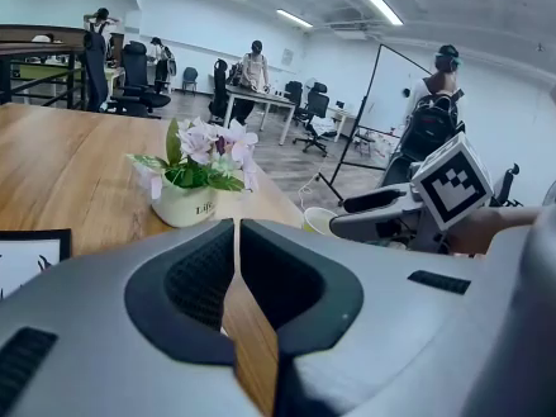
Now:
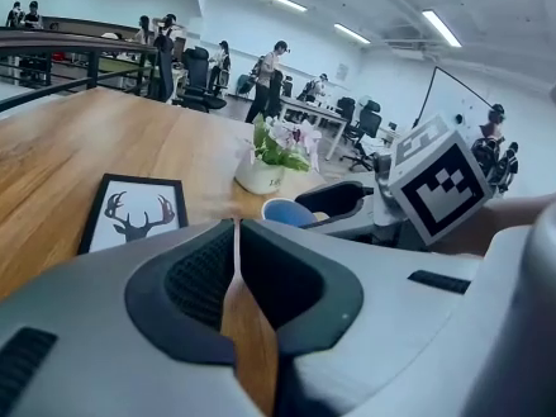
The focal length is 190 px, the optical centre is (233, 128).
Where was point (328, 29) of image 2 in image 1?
[270, 15]
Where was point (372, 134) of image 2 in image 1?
[322, 115]
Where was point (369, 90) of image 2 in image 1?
[314, 72]
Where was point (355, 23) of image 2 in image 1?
[297, 8]
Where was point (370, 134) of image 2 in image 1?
[319, 115]
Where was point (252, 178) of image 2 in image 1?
[169, 208]
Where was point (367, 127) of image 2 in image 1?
[316, 108]
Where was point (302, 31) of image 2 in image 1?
[244, 18]
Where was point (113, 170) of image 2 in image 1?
out of view
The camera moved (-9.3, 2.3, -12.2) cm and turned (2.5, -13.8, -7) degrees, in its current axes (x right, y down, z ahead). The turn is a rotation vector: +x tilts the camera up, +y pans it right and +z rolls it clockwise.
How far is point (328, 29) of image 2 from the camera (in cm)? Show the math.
In image 1: (270, 15)
Lens distortion: too large to triangulate
Depth by eye ≈ 528.1 cm
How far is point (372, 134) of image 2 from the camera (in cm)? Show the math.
In image 1: (322, 115)
Lens distortion: too large to triangulate
Depth by eye ≈ 297.3 cm
